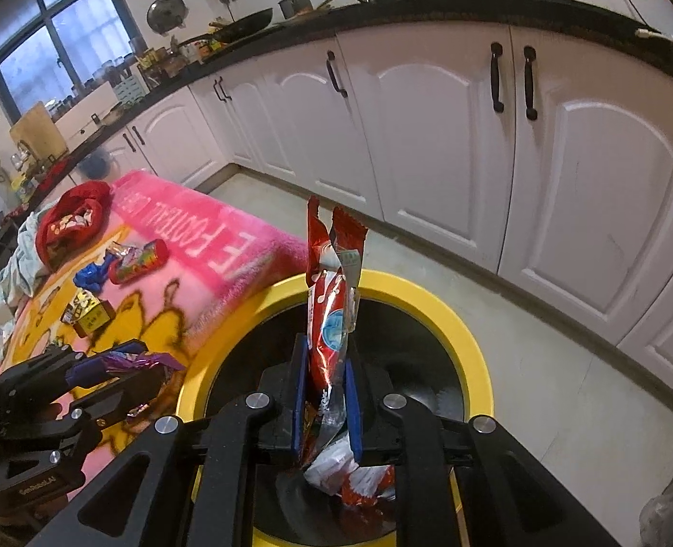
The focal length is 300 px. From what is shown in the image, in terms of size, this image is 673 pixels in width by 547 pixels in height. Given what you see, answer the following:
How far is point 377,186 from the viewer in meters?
0.830

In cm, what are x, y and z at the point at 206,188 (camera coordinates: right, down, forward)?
(-79.9, -52.9, 164.9)

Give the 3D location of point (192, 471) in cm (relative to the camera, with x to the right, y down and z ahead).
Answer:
(-3.8, 5.4, 5.9)

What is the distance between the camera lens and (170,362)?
0.419 feet

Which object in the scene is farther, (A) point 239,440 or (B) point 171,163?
(B) point 171,163

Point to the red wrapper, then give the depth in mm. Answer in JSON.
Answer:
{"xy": [332, 311], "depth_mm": 111}

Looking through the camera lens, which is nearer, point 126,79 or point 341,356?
point 341,356

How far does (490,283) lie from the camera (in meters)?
0.778

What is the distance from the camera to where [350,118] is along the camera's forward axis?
0.693 m

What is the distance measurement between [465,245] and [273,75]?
76.3cm

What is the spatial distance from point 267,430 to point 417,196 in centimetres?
74.7

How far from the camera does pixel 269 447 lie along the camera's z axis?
0.207 ft

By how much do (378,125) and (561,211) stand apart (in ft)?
1.498

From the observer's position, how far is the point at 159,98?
118.9cm

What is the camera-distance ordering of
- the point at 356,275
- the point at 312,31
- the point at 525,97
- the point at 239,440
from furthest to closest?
the point at 312,31 → the point at 525,97 → the point at 356,275 → the point at 239,440

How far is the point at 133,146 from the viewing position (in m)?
1.204

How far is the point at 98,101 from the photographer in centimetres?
124.2

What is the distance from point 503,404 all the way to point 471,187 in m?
0.507
